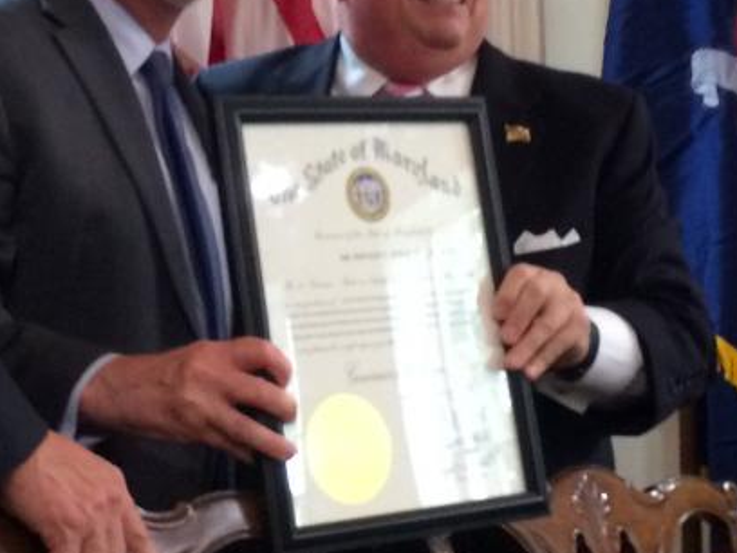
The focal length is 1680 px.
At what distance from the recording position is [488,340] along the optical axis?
5.19ft

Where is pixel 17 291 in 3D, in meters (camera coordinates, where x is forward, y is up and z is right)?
(1.64, -0.01, -0.34)

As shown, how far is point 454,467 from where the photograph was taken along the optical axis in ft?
4.95

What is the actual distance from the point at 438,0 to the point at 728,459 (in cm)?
133

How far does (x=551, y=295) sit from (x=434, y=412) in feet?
0.62

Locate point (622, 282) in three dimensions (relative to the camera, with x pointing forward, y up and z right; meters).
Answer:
(2.05, -0.01, 0.31)

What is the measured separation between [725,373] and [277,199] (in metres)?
1.82

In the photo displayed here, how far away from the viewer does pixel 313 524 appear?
1412 millimetres

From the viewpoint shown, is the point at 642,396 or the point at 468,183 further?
the point at 642,396

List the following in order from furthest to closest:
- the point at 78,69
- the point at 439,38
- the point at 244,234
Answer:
the point at 439,38 → the point at 78,69 → the point at 244,234

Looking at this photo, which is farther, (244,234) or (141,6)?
(141,6)

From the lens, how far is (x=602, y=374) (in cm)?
183

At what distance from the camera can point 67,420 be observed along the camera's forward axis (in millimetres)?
1492

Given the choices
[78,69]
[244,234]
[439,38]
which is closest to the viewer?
[244,234]

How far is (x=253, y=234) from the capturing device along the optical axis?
4.69 ft

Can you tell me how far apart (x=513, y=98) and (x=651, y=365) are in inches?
16.6

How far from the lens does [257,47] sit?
282cm

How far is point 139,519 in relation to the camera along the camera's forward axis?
133cm

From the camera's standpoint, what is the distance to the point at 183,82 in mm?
1897

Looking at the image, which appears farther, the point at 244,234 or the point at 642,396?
the point at 642,396

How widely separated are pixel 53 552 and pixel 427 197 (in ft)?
1.66

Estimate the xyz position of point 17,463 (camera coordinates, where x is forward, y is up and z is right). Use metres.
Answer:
(1.24, -0.14, -0.26)

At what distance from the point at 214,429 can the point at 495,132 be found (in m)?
0.80
